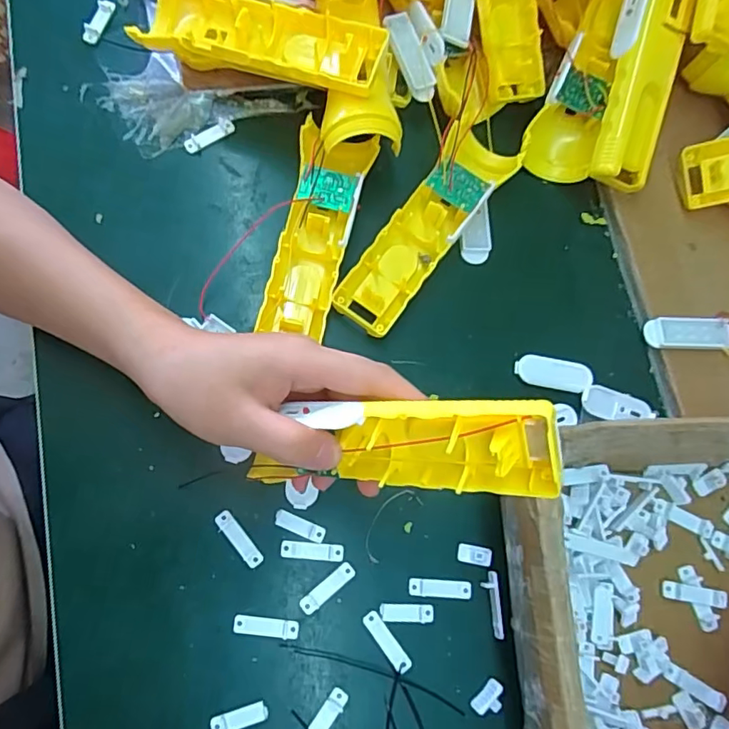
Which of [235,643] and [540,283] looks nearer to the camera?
[235,643]

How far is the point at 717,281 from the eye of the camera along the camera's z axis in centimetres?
40.4

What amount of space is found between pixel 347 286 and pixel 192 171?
0.137m

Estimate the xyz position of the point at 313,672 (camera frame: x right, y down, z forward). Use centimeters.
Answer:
(-3.0, 17.6, 30.3)

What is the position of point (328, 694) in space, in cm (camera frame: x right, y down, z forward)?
(-2.2, 18.6, 30.1)

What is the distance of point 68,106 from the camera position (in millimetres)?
375

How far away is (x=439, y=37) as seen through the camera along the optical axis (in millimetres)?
386

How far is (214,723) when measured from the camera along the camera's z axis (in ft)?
0.942

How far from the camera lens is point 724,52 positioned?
1.274 ft

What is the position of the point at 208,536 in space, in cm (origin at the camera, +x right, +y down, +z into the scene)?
(-9.4, 10.3, 31.5)

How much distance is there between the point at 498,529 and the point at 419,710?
0.370ft

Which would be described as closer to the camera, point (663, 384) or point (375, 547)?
point (375, 547)

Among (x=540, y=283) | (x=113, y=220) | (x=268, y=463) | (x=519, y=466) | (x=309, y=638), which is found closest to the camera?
(x=519, y=466)

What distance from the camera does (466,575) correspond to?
0.331 metres

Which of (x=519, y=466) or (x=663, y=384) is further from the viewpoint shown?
(x=663, y=384)

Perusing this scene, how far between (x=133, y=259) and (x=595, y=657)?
0.367m

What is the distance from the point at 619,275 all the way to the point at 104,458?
0.361m

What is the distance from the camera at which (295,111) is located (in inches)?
15.74

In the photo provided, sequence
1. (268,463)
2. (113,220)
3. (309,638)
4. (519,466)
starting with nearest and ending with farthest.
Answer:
1. (519,466)
2. (268,463)
3. (309,638)
4. (113,220)

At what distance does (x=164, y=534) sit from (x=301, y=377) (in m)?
0.145

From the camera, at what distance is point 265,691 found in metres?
0.297

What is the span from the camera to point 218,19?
14.17 inches

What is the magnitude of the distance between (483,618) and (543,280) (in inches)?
8.81
